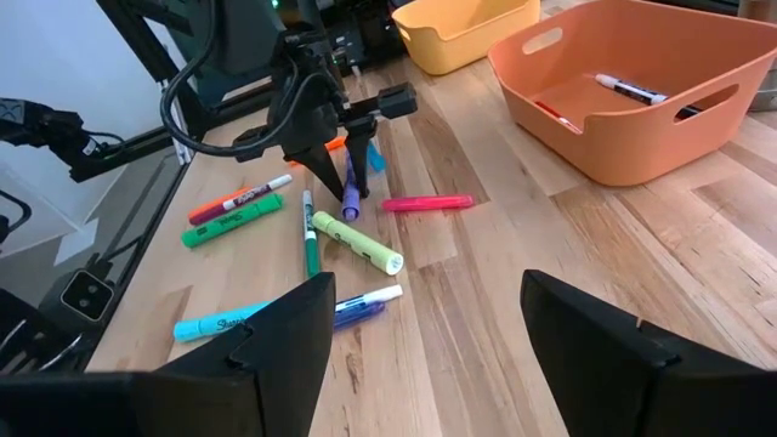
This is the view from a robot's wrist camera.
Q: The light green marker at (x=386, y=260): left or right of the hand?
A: Left!
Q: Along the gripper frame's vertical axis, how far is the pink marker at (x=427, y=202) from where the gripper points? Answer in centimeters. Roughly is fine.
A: In the gripper's frame, the vertical correction needed to align with the pink marker at (x=427, y=202) is 6 centimeters down.
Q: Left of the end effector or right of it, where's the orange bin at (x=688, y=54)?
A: The answer is right.
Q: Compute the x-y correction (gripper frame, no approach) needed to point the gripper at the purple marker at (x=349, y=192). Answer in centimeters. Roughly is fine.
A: The gripper should go 6 centimeters to the left and 6 centimeters down.
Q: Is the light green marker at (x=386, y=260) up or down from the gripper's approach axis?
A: It's down.
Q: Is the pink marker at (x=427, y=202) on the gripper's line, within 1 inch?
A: nope
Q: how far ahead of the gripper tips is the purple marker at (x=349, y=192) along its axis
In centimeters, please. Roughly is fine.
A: About 30 centimeters.
